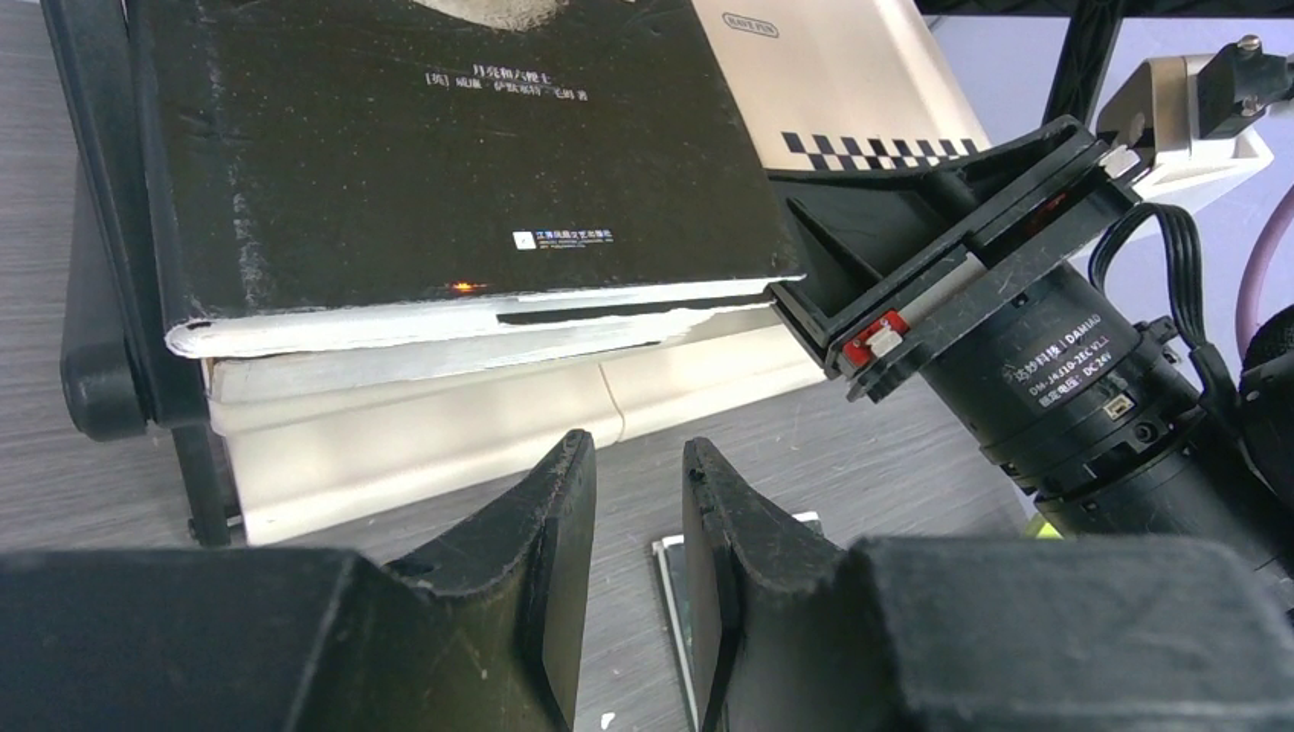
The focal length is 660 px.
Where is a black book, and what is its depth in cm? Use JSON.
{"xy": [438, 166], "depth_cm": 14.2}
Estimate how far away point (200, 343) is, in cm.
11.6
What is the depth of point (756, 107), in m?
0.32
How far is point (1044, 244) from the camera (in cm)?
18.1
